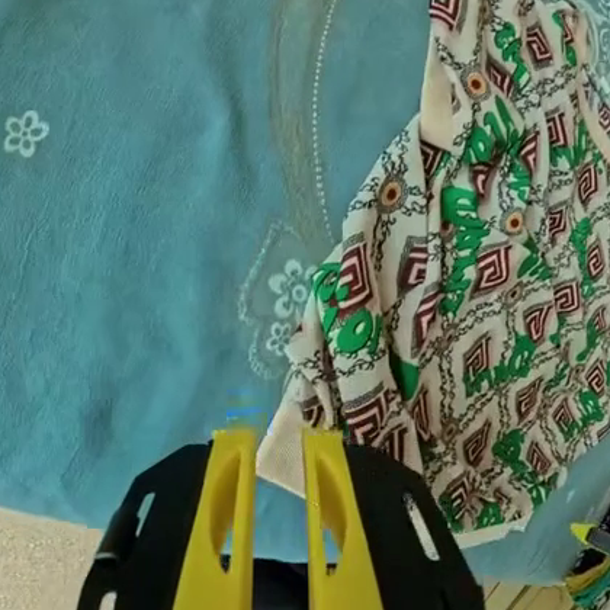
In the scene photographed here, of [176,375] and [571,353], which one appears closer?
[176,375]

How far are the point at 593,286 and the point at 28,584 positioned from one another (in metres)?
1.214

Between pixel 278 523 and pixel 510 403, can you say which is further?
pixel 510 403

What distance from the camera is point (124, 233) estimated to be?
0.205 m

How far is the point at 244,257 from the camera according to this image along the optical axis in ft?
0.787

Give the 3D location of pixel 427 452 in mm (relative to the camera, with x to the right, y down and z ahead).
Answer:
(103, 115, 310)

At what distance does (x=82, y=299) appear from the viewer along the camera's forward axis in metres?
0.197

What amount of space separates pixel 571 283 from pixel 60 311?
0.473 metres

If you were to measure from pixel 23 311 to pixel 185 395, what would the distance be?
0.337 ft

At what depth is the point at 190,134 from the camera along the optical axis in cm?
21.7

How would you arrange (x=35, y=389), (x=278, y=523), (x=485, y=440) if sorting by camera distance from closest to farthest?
(x=35, y=389)
(x=278, y=523)
(x=485, y=440)

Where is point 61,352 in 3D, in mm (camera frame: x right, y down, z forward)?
(-128, 17, 193)

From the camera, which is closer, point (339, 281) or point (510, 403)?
point (339, 281)

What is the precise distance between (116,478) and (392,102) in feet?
1.005

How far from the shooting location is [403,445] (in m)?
0.264

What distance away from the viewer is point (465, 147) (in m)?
0.289

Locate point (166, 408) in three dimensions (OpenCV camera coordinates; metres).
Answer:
(-0.081, 0.057, 0.224)

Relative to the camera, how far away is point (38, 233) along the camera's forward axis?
184mm

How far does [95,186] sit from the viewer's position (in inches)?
7.71

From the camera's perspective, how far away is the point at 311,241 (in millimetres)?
260

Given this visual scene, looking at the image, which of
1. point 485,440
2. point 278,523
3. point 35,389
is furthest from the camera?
point 485,440

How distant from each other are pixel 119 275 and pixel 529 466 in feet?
1.484
